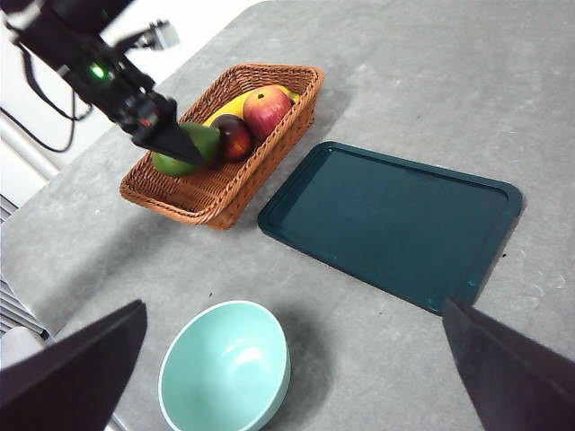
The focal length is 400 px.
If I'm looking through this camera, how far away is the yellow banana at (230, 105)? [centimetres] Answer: Roughly 61.0 centimetres from the viewpoint.
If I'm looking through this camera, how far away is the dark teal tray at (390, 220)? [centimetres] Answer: Roughly 44.7 centimetres from the viewpoint.
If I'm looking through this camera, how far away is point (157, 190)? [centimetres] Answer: Roughly 58.8 centimetres from the viewpoint.
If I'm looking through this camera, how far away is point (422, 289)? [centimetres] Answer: Roughly 38.5 centimetres from the viewpoint.
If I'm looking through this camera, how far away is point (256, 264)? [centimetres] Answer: Roughly 47.7 centimetres from the viewpoint.
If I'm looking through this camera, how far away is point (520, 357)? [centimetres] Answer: Roughly 8.5 centimetres from the viewpoint.
